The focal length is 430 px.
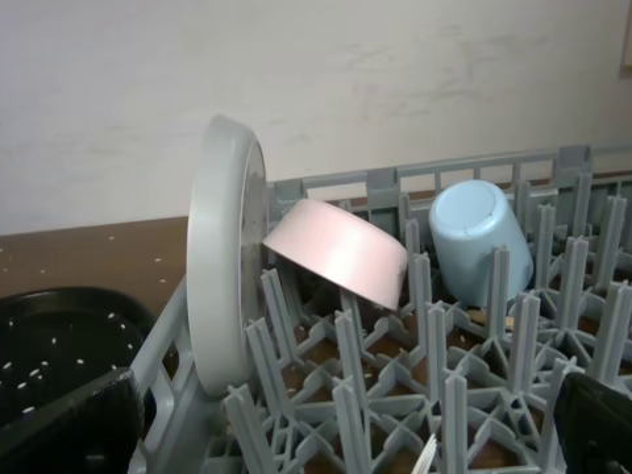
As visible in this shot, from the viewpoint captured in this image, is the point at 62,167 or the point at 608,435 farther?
the point at 62,167

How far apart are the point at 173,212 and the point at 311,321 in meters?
0.392

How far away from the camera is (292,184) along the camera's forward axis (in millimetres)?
443

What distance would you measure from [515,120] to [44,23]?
62.6 centimetres

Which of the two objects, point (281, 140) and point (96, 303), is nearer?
point (96, 303)

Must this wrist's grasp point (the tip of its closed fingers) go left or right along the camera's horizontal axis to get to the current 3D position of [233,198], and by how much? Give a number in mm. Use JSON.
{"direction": "left", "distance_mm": 52}

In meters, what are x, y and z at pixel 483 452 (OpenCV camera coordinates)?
(0.098, 0.125, 0.241)

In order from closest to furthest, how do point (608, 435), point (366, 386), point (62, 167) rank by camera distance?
1. point (608, 435)
2. point (366, 386)
3. point (62, 167)

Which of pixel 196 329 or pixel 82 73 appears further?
pixel 82 73

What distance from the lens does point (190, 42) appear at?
0.556 m

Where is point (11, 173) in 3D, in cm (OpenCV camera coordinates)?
(-46.0, -9.7, 67.2)

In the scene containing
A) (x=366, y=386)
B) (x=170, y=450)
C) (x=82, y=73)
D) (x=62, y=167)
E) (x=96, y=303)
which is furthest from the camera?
(x=62, y=167)

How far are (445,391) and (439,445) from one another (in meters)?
0.071

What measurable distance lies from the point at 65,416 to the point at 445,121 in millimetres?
576

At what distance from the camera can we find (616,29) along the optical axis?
0.497m

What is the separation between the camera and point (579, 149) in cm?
40.2

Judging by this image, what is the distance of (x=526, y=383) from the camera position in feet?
0.869

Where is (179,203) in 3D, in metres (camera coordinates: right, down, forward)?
(-0.208, -0.052, 0.671)

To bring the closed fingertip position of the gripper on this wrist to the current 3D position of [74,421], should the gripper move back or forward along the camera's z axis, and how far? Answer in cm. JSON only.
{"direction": "back", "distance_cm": 1.9}

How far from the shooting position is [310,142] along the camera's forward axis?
1.981 ft

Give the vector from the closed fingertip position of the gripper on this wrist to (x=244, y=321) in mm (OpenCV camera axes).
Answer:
(-48, 15, 160)

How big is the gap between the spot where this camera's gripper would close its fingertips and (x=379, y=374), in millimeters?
214

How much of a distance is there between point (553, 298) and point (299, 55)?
414mm

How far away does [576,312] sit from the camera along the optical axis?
0.300 metres

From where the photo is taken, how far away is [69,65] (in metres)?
0.584

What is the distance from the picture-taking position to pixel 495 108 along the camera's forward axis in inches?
21.92

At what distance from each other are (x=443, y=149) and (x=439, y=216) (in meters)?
0.309
